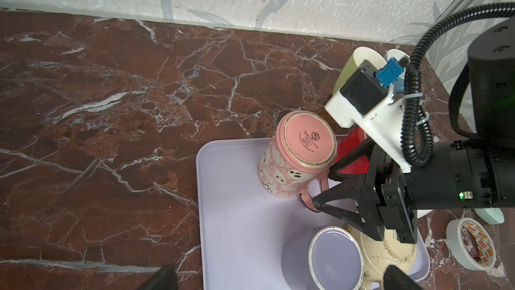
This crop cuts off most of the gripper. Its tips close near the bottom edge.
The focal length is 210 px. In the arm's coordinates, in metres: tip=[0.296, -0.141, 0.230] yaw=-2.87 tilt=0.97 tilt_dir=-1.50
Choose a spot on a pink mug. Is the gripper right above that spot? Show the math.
Pink mug: pixel (298, 157)
Where the gripper would land: (235, 277)
Error right in the picture ≈ 0.053 m
Error up in the picture ≈ 0.118 m
Picture right, in the arm's axes = (cos(yaw), sin(yaw)) = (cos(-2.87), sin(-2.87)) = (-0.963, -0.268)
Picture up, in the arm's axes = (-sin(yaw), cos(yaw)) = (0.268, -0.963)
Move = error right · picture right + error up · picture up = 0.053 · (-0.963, -0.268) + 0.118 · (0.268, -0.963) = (-0.019, -0.128) m
Target = tip + move = (0.296, -0.141) + (-0.019, -0.128) = (0.277, -0.269) m
Distance to move = √((-0.019)² + (-0.128)²) = 0.129 m
Lined up (within 0.02 m)? 0.129 ≥ 0.02, so no
